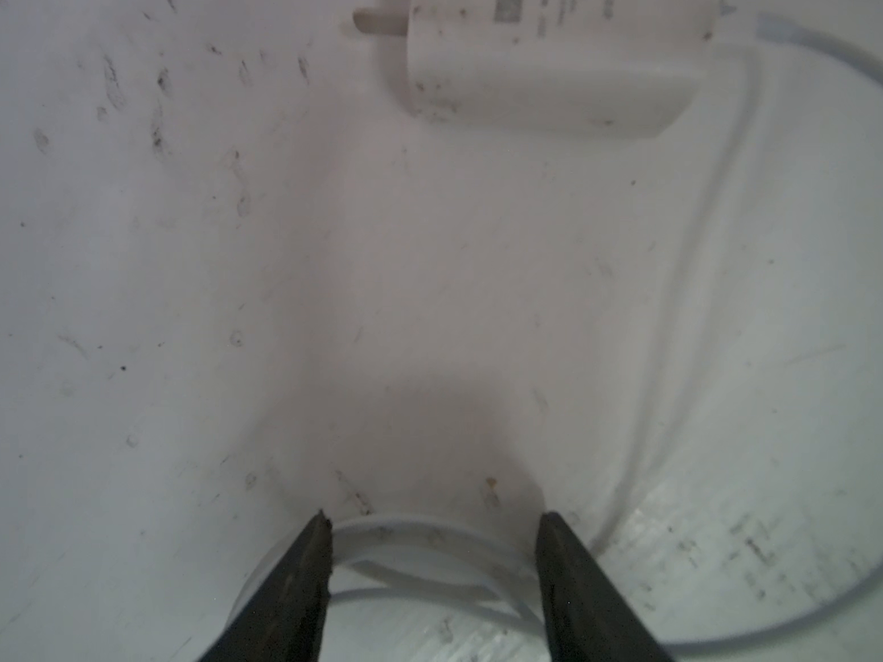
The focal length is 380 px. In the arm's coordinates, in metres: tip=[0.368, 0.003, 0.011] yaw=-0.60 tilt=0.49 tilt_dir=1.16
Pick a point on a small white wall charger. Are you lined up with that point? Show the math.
Small white wall charger: pixel (547, 56)
Spot straight below the gripper: (433, 522)
Gap right in the image ≈ 0.027 m
Gap up in the image ≈ 0.099 m
Image right, in the arm's axes = (cos(yaw), sin(yaw)) = (cos(-0.60), sin(-0.60)) = (0.825, -0.565)
Image up, in the arm's axes = (-sin(yaw), cos(yaw)) = (0.565, 0.825)
Move = gap right × image right + gap up × image up = 0.027 × (0.825, -0.565) + 0.099 × (0.565, 0.825) = (0.078, 0.066) m
New position = tip + move = (0.368, 0.003) + (0.078, 0.066) = (0.446, 0.069) m
Distance to move = √(0.078² + 0.066²) = 0.102 m
Lined up (within 0.02 m)? 0.102 ≥ 0.02, so no
